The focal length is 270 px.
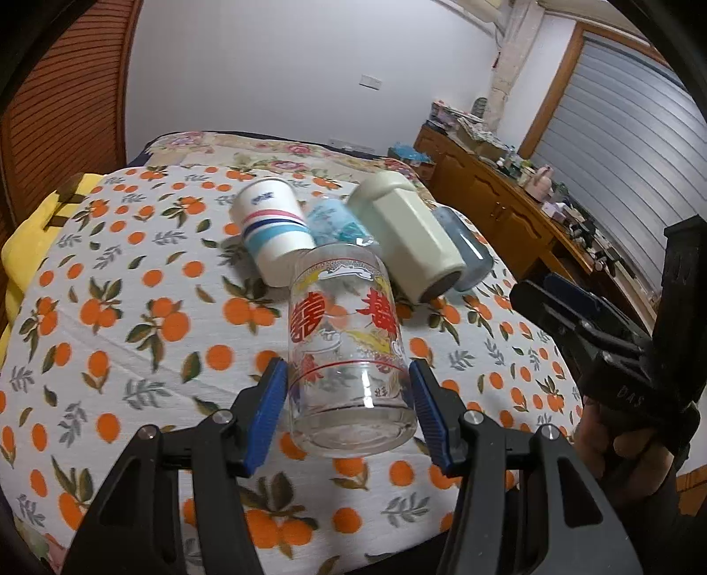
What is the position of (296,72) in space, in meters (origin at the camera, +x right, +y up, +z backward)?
(-0.405, 1.619, -1.467)

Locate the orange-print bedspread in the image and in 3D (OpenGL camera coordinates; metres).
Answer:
(133, 336), at (-0.166, -0.033, -0.155)

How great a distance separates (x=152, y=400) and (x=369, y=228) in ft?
0.832

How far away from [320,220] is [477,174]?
1.724 metres

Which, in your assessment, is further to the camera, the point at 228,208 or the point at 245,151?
the point at 245,151

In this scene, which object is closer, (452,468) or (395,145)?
(452,468)

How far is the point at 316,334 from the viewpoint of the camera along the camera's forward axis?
10.8 cm

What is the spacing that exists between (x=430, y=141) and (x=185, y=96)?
2.002 metres

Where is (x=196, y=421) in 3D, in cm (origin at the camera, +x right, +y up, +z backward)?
(-10.0, -8.2, -14.0)

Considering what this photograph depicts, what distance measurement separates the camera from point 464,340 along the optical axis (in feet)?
0.901

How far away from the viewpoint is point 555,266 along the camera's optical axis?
1.089 m

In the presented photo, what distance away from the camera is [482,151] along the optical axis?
1.526 meters

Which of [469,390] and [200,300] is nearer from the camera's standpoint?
[200,300]

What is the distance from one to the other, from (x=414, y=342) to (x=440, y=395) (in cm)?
16.5

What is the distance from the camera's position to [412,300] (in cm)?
26.4

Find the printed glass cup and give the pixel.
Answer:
(347, 350)

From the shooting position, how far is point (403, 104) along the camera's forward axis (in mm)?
1866

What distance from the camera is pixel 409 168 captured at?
141.0 centimetres

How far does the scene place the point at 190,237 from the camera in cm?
24.1
